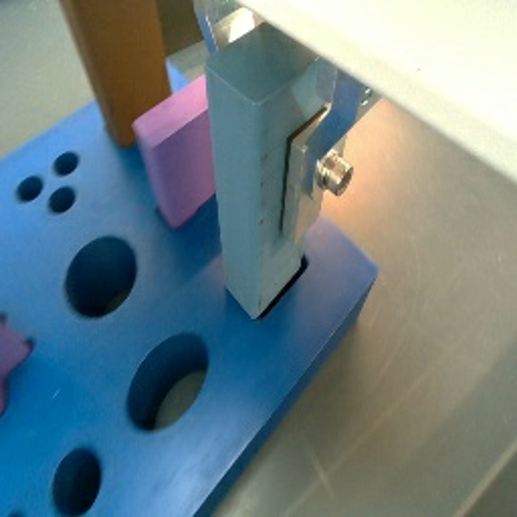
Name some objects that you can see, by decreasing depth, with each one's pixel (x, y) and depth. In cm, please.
1. brown rectangular block: [120, 43]; 20.0 cm
2. blue peg board: [144, 388]; 18.1 cm
3. purple rectangular block: [174, 134]; 17.0 cm

